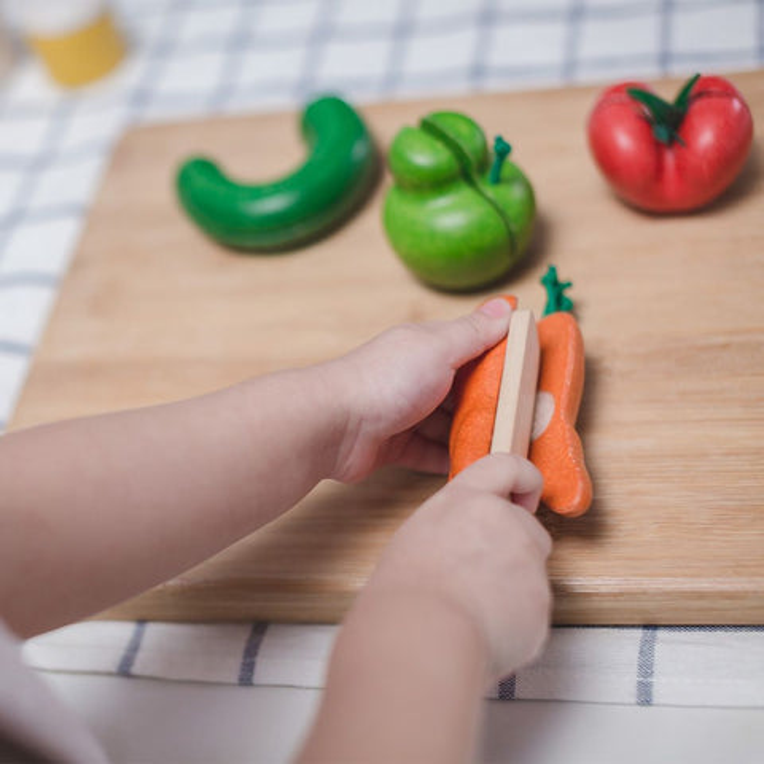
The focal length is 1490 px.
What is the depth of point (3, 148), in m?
0.918
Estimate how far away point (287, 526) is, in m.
0.596
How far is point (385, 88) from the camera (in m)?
0.879
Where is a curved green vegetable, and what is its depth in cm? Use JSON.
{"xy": [288, 193], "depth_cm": 68.6}
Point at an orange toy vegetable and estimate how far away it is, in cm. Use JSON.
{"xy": [549, 408], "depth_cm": 57.3}
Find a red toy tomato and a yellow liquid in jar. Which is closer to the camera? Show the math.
Red toy tomato: at (670, 142), depth ≈ 62.7 cm
Yellow liquid in jar: at (81, 51), depth ≈ 93.5 cm
Depths: 62.7 < 93.5
Closer: red toy tomato
